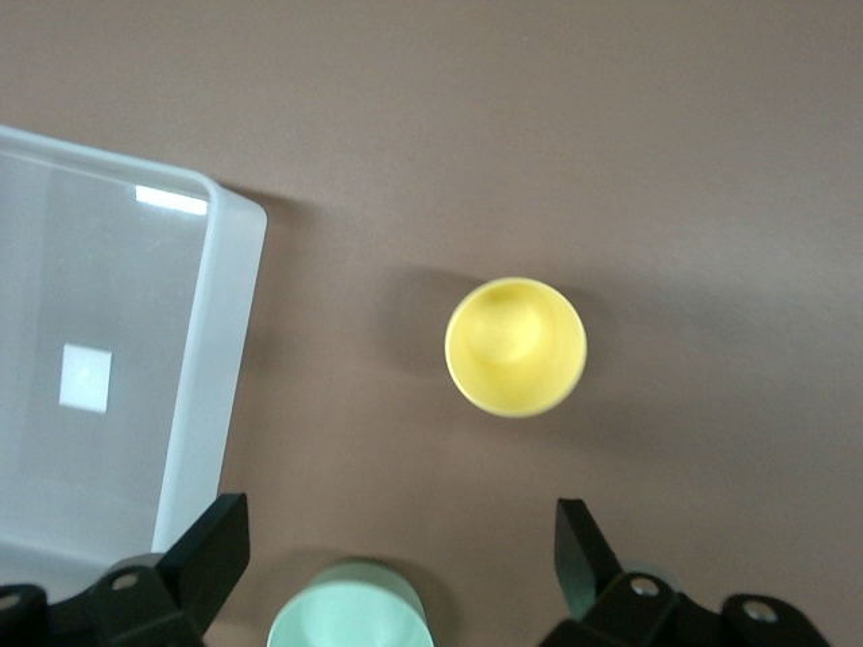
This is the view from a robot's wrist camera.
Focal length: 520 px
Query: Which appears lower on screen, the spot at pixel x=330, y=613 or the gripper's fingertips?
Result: The spot at pixel x=330, y=613
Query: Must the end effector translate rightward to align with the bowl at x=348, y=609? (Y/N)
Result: N
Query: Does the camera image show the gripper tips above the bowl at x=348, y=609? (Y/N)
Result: Y
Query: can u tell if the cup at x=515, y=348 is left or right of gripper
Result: Right
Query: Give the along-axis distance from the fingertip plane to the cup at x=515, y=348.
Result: 8.1 inches
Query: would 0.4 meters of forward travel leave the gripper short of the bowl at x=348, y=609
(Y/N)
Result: N
